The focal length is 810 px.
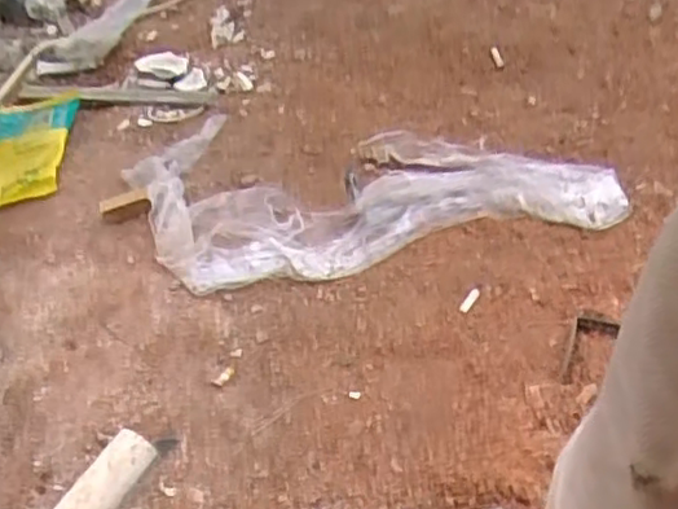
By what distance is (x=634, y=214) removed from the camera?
0.934 meters

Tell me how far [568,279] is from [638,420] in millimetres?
616

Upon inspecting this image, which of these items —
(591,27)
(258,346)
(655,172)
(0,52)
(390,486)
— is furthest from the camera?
(0,52)

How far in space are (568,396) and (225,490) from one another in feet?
1.091

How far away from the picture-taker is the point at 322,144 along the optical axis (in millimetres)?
1041

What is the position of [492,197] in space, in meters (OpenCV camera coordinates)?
(0.178, -0.066, 0.936)

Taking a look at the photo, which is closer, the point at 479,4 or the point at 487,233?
the point at 487,233

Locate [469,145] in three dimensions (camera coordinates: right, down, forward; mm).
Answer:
(161, -135, 996)

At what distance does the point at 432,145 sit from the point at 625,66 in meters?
0.313

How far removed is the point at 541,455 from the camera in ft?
2.419

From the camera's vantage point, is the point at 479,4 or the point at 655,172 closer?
the point at 655,172

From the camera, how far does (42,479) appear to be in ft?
2.467

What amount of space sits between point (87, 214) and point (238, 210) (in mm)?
192

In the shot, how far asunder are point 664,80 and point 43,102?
891 millimetres

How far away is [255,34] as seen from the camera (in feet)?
4.016

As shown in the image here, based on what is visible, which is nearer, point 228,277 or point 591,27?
point 228,277

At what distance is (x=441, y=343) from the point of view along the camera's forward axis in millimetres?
828

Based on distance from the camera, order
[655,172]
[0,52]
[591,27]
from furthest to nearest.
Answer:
[0,52] > [591,27] > [655,172]

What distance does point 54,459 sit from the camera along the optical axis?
0.766 metres

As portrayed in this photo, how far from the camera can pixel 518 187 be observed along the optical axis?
0.939m

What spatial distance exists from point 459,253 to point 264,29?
1.757 ft

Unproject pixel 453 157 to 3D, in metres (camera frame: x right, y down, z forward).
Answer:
(0.140, -0.119, 0.984)

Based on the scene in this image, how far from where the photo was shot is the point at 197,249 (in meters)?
0.920
